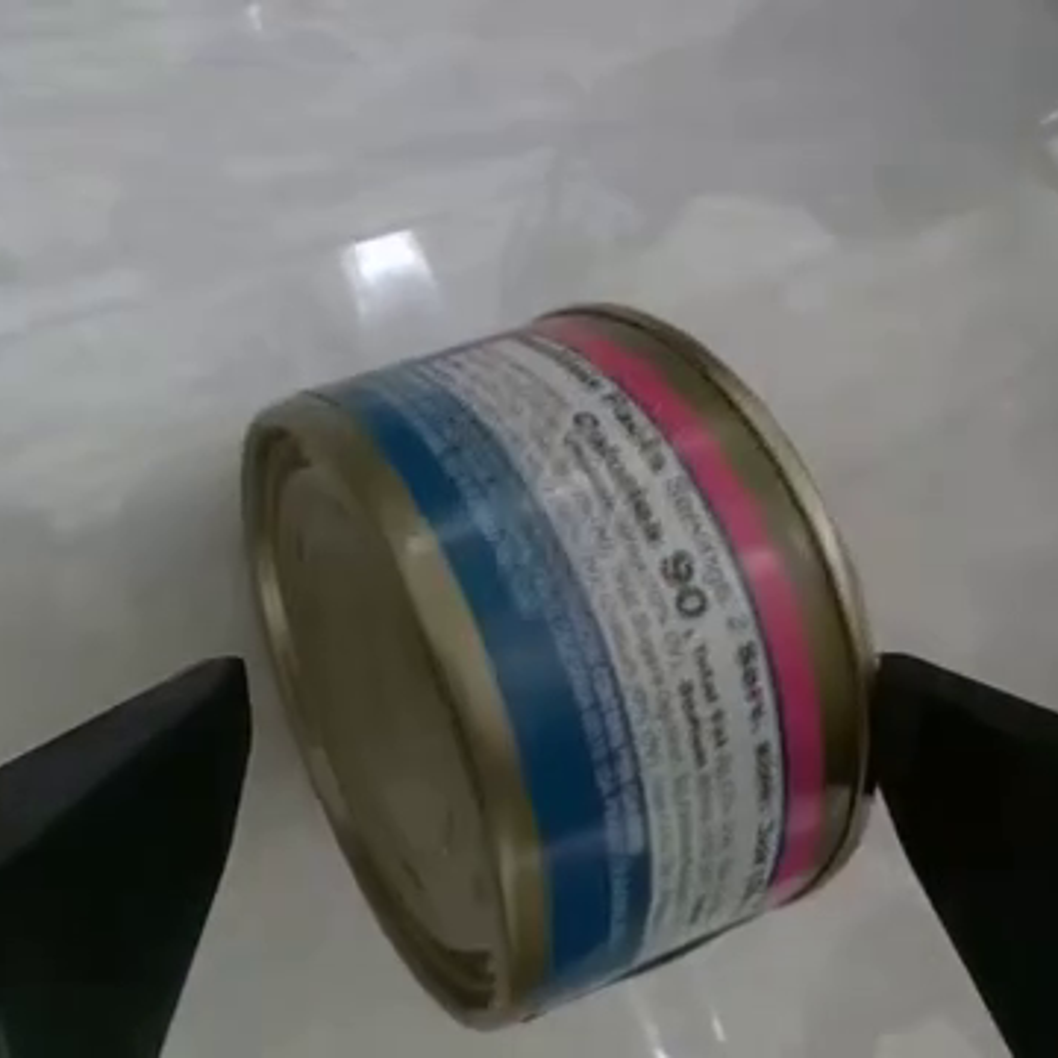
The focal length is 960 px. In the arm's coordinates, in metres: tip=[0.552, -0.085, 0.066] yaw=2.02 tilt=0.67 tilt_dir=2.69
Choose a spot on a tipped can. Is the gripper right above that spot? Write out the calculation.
Tipped can: at (559, 648)
Spot straight below the gripper: (545, 704)
Gap right in the picture: about -0.012 m
Gap up in the picture: about 0.008 m
Picture right, in the arm's axes = (cos(yaw), sin(yaw)) = (cos(2.02), sin(2.02)) = (-0.434, 0.901)
Picture up, in the arm's axes = (-sin(yaw), cos(yaw)) = (-0.901, -0.434)
Move = gap right * picture right + gap up * picture up = -0.012 * (-0.434, 0.901) + 0.008 * (-0.901, -0.434) = (-0.002, -0.014) m
New position = tip + move = (0.552, -0.085) + (-0.002, -0.014) = (0.550, -0.099) m
Length of the move = sqrt((-0.002)^2 + (-0.014)^2) = 0.014 m
Lined up (within 0.02 m)? 0.014 < 0.02, so yes
